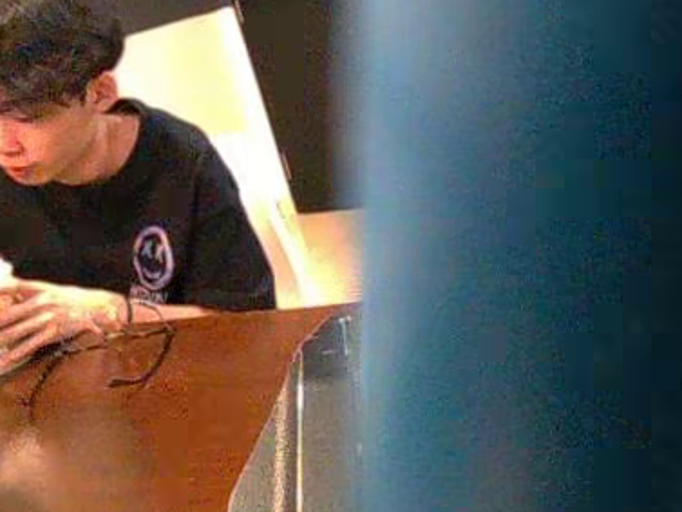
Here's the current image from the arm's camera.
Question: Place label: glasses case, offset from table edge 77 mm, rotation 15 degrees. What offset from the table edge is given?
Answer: The offset from the table edge is 77 mm.

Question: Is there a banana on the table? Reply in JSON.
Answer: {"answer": "no"}

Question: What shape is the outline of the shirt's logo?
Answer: The logo's outline is a rounded oval.

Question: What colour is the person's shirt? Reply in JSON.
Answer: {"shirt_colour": "black"}

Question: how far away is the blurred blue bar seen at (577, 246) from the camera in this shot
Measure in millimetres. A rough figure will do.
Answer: 60 mm

